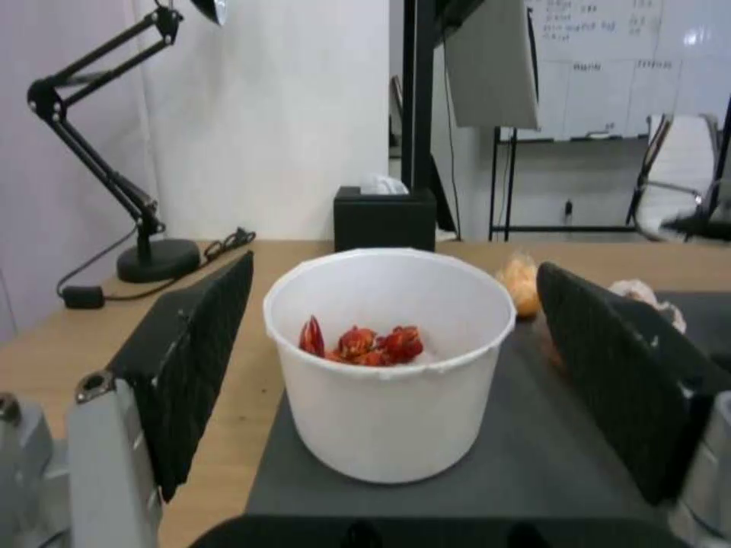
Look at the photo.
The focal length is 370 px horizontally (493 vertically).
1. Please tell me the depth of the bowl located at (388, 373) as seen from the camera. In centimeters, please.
24.7
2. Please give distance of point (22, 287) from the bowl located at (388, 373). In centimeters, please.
104.3
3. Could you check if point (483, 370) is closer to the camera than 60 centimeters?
yes
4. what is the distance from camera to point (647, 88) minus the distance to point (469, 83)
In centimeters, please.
77.6
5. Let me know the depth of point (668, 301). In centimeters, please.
57.0
